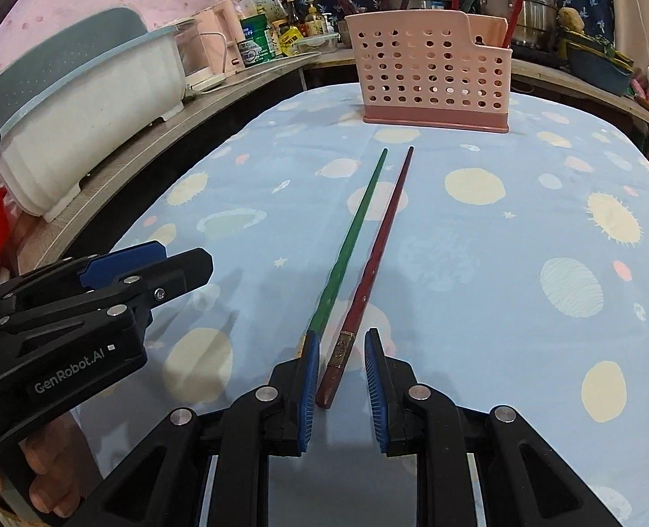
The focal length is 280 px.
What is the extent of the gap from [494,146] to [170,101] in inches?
20.53

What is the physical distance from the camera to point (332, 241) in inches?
7.71

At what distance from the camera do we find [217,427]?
6.9cm

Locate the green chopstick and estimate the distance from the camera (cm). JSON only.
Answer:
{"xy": [353, 234], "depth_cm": 19.3}

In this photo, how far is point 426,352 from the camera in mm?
128

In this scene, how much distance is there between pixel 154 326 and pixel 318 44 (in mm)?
909

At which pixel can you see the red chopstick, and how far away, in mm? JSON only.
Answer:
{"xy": [385, 237], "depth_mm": 185}

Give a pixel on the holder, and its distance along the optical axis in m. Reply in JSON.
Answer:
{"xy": [431, 77], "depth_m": 0.254}

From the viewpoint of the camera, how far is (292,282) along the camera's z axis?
0.179 meters

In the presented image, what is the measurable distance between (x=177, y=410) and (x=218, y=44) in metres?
0.853

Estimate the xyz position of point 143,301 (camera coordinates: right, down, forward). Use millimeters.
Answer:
(-69, 14, 92)

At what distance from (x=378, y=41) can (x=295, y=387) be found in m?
0.338

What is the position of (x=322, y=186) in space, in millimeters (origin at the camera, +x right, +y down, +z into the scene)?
(-2, -68, 244)

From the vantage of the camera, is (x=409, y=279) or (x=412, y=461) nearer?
(x=412, y=461)

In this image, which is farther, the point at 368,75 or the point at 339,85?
the point at 339,85

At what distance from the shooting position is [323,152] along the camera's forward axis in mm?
290

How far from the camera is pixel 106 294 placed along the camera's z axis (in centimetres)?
7.6

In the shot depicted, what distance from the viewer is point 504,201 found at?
0.184 meters

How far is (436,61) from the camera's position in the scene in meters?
0.233

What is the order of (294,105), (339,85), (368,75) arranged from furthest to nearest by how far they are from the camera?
1. (339,85)
2. (294,105)
3. (368,75)
